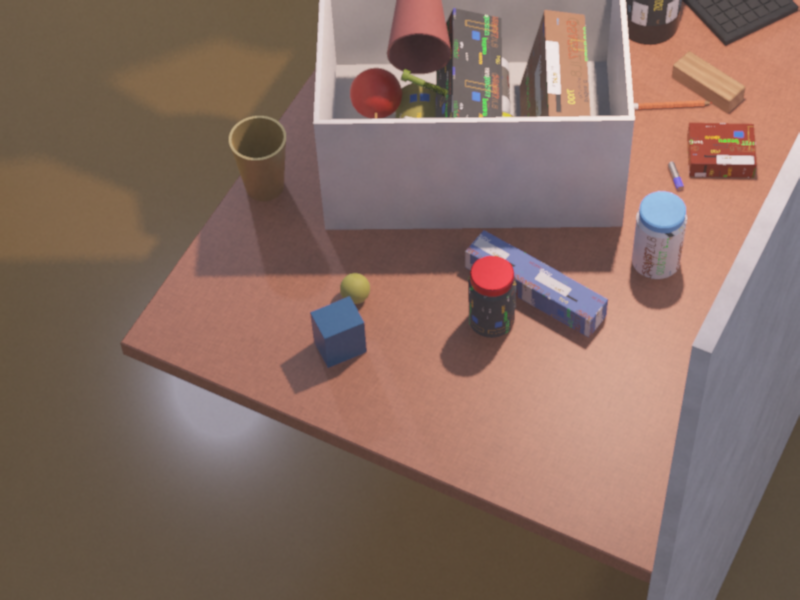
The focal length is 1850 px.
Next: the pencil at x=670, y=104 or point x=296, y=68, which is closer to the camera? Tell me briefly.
The pencil at x=670, y=104.

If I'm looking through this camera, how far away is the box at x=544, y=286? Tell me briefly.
2.38m from the camera.

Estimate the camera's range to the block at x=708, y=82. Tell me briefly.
It's 2.58m away.

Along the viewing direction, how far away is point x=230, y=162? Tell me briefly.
It's about 3.45m away.

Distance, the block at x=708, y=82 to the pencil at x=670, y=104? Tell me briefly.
Looks like 0.06m.

